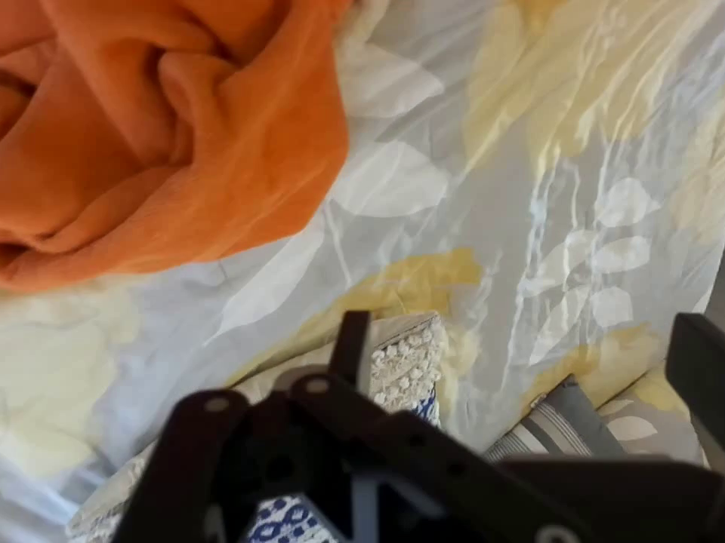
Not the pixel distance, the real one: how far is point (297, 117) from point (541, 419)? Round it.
About 96 cm

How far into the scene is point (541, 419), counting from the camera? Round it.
About 122 cm

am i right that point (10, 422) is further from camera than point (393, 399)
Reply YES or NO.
NO

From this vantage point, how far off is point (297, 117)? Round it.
About 53 cm

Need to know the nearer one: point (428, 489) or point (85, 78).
Point (428, 489)

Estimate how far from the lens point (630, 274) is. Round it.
About 108 cm

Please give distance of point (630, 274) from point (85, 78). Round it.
About 100 cm

